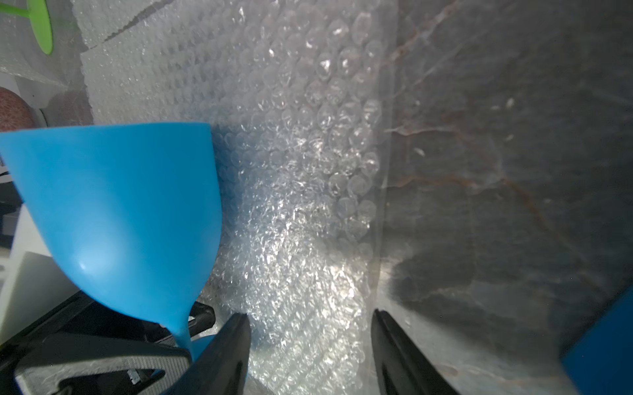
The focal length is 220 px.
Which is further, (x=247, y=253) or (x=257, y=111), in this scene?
(x=247, y=253)

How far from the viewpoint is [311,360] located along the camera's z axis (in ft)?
0.480

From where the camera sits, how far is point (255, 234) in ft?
0.485

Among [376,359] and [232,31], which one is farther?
[232,31]

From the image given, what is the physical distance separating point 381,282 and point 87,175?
0.424 ft

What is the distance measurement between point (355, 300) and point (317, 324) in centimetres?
3.5

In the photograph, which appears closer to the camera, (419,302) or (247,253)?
(419,302)

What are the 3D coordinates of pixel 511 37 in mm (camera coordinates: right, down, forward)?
(59, -44, 65)

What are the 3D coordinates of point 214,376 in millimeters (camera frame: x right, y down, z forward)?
(-28, 49, 64)

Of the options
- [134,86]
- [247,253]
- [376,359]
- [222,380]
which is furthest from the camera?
[134,86]

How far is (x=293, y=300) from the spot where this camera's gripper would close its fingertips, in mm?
50

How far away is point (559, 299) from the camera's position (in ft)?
0.240

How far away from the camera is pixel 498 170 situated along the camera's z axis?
0.074 metres

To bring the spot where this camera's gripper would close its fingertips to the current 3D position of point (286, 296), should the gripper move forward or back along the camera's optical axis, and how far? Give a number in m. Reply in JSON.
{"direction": "forward", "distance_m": 0.050}

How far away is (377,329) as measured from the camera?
0.294 ft

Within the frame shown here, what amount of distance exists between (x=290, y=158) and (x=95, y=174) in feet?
0.262

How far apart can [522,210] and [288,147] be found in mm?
97

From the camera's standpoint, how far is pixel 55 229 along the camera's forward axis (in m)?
0.090

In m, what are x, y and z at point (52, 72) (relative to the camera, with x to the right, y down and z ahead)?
(-0.340, -0.153, 0.290)

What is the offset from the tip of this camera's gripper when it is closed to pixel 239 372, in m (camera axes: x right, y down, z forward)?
(-0.028, 0.012, -0.011)

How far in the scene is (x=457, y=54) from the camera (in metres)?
0.072

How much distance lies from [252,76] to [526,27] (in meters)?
0.108

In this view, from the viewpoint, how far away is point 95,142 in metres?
0.081

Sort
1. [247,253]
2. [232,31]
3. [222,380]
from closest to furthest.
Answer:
1. [222,380]
2. [232,31]
3. [247,253]

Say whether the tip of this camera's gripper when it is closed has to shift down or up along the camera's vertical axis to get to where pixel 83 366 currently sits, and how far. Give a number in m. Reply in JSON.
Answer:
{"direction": "down", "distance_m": 0.036}

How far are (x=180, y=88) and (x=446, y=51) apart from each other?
0.157 meters

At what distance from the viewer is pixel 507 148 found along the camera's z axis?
0.234ft
